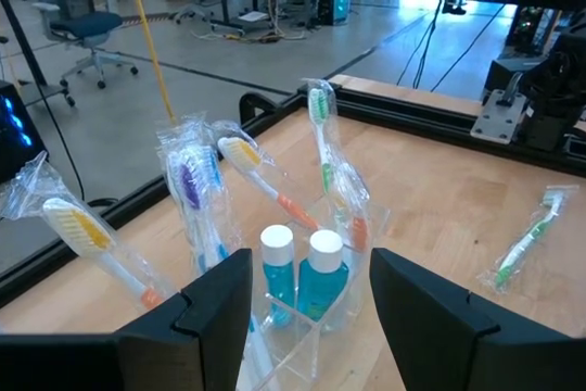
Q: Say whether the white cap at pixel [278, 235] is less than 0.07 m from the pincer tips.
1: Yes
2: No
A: 2
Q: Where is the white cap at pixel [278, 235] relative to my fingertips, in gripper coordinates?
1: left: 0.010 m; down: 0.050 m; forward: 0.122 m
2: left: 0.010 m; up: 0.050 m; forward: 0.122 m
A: 1
